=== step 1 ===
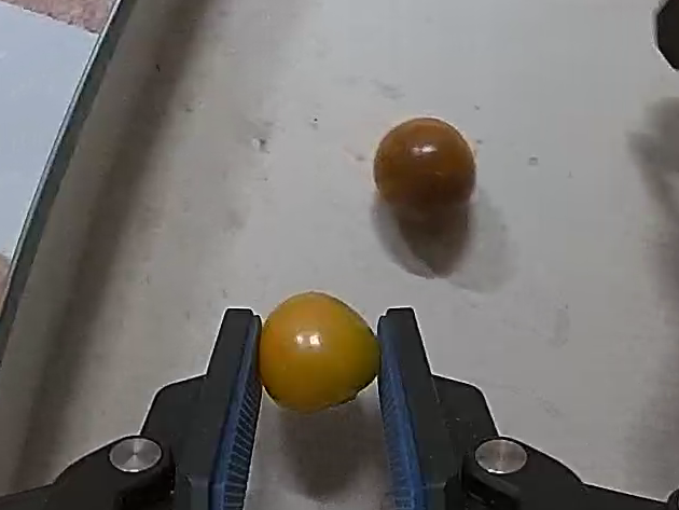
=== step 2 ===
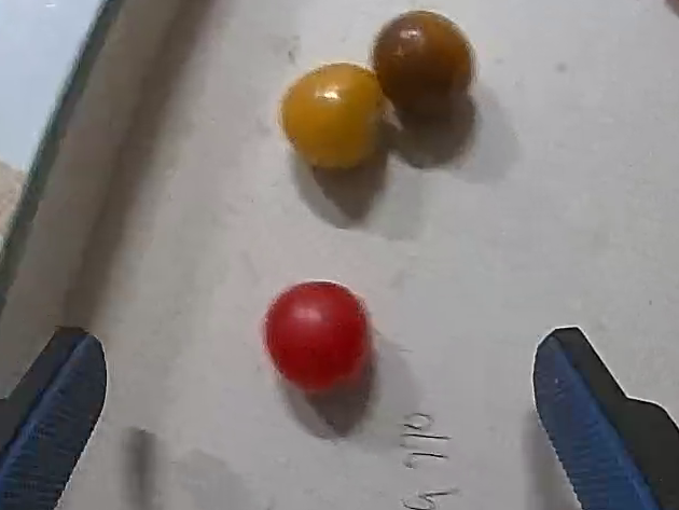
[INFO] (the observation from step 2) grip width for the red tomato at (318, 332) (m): 0.020
